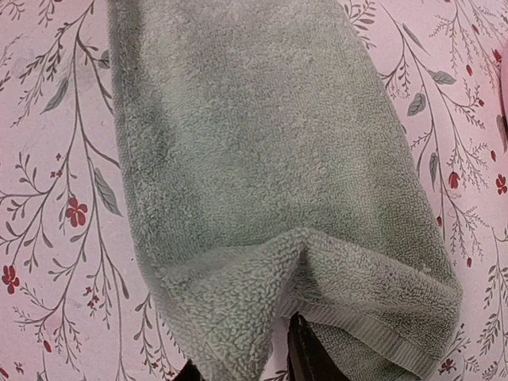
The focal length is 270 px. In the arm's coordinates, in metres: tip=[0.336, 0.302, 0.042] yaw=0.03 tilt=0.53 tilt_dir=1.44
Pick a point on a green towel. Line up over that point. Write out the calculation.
Green towel: at (278, 202)
Going straight down, the gripper lands at: (259, 327)
Gap right in the picture ≈ 0.012 m
Gap up in the picture ≈ 0.048 m
Picture right, in the arm's axes = (cos(yaw), sin(yaw)) = (cos(0.03), sin(0.03)) = (1.000, 0.030)
Picture up, in the arm's axes = (-sin(yaw), cos(yaw)) = (-0.030, 1.000)
Move = gap right × picture right + gap up × picture up = 0.012 × (1.000, 0.030) + 0.048 × (-0.030, 1.000) = (0.011, 0.048) m
New position = tip + move = (0.336, 0.302) + (0.011, 0.048) = (0.347, 0.350) m
Distance to move = √(0.011² + 0.048²) = 0.049 m
Lined up before the move (within 0.02 m)? 0.049 ≥ 0.02, so no
